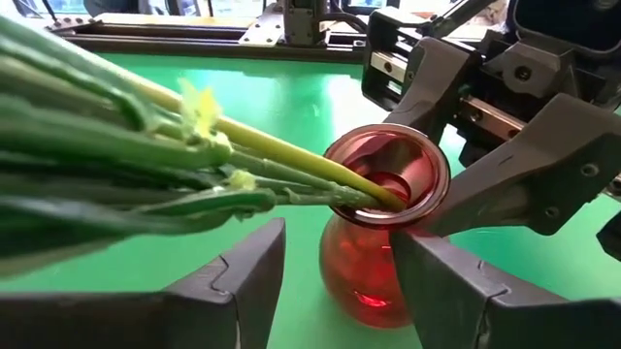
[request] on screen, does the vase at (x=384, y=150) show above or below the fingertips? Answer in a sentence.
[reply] The vase at (x=384, y=150) appears above the fingertips in the shot.
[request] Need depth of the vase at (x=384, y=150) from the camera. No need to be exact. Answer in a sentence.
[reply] From where the picture was taken, the vase is about 11 centimetres away.
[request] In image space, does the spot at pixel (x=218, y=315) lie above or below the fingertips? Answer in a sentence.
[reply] In the photo, the spot at pixel (x=218, y=315) is below the fingertips.
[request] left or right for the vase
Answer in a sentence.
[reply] To reach the vase, the hand has to go right.
